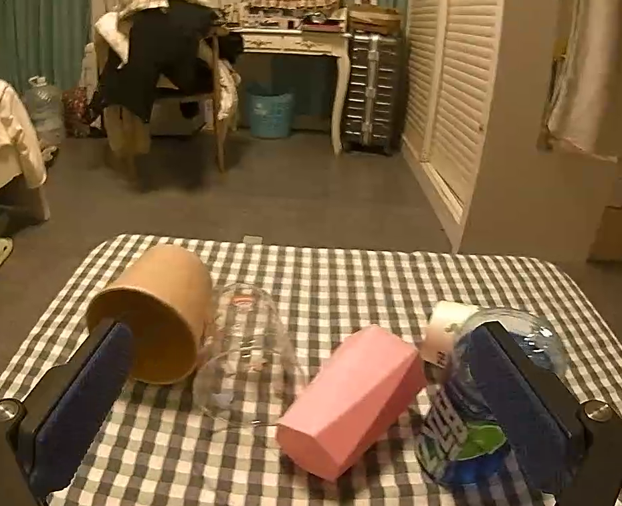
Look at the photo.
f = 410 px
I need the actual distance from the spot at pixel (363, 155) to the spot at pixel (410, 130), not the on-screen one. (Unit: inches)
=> about 12 inches
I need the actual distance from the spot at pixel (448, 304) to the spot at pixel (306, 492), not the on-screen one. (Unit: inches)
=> about 7 inches
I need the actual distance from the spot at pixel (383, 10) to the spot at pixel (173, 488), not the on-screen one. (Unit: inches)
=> about 93 inches
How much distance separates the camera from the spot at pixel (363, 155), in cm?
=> about 230 centimeters
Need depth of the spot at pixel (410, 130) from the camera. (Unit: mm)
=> about 2245 millimeters
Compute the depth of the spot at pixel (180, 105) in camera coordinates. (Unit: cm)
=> about 215 centimeters
